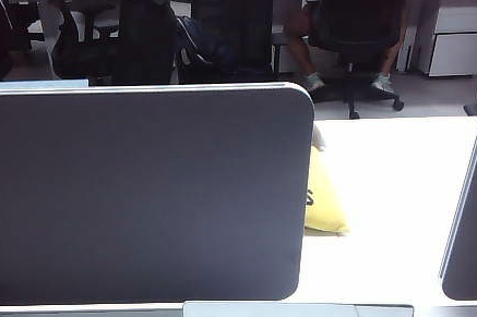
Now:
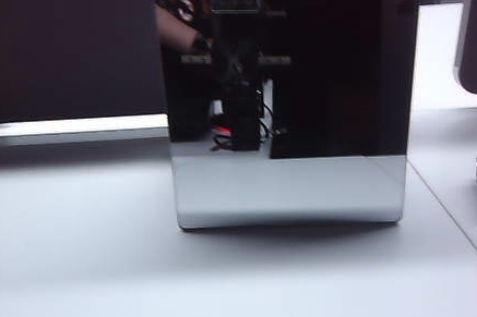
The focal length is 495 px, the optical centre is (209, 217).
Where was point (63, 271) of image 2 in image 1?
out of view
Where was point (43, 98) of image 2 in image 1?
[67, 289]
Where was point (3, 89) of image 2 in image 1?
[32, 282]
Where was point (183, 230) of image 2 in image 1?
out of view
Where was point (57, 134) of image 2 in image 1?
[78, 313]
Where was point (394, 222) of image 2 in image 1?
out of view
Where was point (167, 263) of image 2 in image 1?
out of view
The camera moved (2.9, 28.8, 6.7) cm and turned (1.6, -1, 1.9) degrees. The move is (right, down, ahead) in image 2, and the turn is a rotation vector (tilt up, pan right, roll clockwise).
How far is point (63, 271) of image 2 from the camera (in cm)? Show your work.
In image 1: out of view, so can't triangulate
Estimated depth ≈ 41.2 cm
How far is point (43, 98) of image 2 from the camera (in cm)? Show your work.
In image 1: (67, 289)
Lens distortion: small
Corrected for the turn = (67, 289) rotated by (-1.6, 1, -1.9) degrees = (78, 307)
Shift in y = 307 − 98 = 209 px
Pixels from centre = 307 − 217 = 90 px
Depth = (focal length × move down − pixels from centre × move ahead) ÷ shift = (495 × 28.8 − 90 × 6.7) ÷ 209 = (14256 − 603) ÷ 209 = 13653 ÷ 209 = 65.3 cm
